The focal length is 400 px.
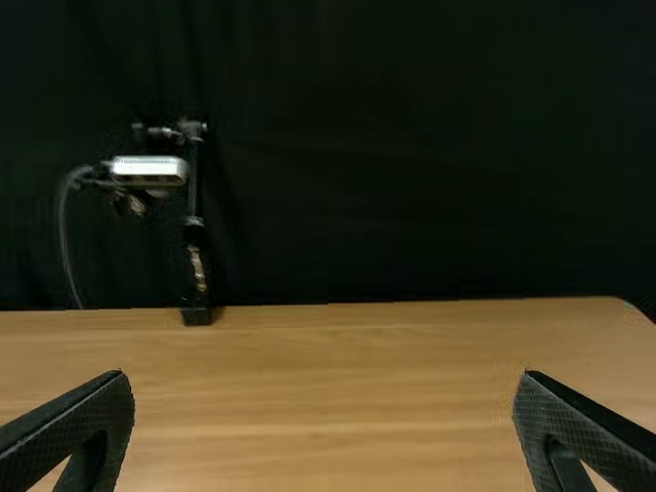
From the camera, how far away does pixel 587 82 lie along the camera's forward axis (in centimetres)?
58.7

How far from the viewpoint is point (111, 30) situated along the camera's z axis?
59.5cm

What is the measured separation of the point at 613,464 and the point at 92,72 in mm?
758

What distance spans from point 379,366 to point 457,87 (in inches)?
16.92

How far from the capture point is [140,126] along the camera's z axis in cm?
64.9

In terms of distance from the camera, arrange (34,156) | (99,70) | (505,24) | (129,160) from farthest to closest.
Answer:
1. (34,156)
2. (99,70)
3. (505,24)
4. (129,160)

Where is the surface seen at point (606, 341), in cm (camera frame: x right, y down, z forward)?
(40.3, 13.3, 55.7)

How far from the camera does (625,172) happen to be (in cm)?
64.1

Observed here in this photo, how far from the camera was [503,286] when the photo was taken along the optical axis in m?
0.753

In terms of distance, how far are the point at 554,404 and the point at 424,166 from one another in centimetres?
61.9

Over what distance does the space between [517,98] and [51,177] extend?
795 millimetres

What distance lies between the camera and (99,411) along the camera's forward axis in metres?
0.083

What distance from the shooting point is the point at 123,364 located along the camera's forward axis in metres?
0.555

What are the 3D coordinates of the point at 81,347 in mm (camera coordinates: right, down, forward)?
(-356, 149, 585)

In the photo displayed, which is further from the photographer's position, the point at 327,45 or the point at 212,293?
the point at 212,293

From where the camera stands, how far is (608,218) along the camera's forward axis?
0.678 meters

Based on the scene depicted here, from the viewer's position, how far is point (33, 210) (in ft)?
2.415

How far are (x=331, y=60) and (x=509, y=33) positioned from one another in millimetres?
259

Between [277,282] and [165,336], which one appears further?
[277,282]

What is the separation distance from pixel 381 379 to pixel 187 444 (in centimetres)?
24.5

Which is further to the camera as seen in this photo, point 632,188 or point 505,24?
point 632,188

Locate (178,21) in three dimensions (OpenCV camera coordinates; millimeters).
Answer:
(-212, -339, 587)

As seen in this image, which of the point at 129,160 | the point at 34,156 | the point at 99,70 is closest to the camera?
the point at 129,160
